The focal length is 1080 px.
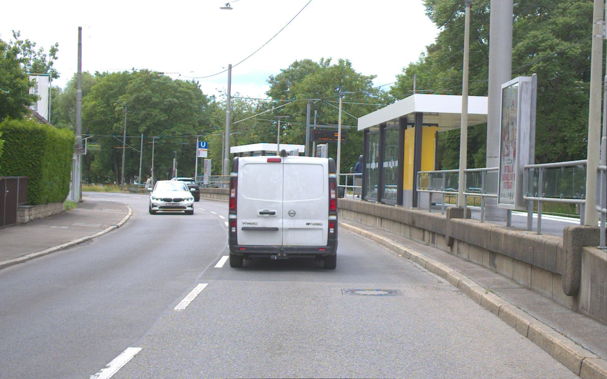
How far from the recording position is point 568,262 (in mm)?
11692

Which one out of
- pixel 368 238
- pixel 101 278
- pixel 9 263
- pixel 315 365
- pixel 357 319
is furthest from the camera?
pixel 368 238

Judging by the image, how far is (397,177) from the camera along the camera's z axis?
30939 mm

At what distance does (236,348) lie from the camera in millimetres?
9817

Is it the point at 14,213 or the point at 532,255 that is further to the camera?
the point at 14,213

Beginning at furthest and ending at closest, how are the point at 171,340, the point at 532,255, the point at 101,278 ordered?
the point at 101,278
the point at 532,255
the point at 171,340

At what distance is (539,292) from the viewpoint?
44.6ft

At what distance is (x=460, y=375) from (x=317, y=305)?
15.3 feet

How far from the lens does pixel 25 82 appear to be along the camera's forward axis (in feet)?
130

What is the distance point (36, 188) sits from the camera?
107ft

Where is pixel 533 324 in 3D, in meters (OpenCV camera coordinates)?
(2.30, 1.37, 10.75)

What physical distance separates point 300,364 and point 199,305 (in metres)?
4.23

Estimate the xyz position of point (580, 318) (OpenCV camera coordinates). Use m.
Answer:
(2.87, 1.35, 11.14)

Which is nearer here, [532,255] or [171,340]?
[171,340]

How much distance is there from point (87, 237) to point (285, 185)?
33.8 feet

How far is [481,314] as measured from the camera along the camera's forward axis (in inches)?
491

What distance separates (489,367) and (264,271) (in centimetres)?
952

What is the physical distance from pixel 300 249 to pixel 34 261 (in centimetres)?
533

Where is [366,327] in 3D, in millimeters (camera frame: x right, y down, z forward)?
(678, 1468, 11278)

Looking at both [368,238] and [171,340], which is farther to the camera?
[368,238]

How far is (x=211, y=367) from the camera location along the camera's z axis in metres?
8.71

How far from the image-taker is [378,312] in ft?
41.2

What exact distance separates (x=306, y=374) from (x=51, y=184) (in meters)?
25.8
